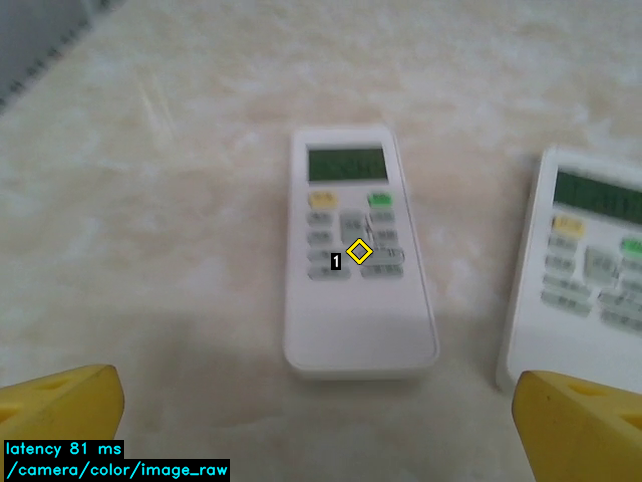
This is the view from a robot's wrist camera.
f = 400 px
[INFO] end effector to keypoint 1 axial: 7.5 cm.
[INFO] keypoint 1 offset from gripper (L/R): Right by 1.7 cm.
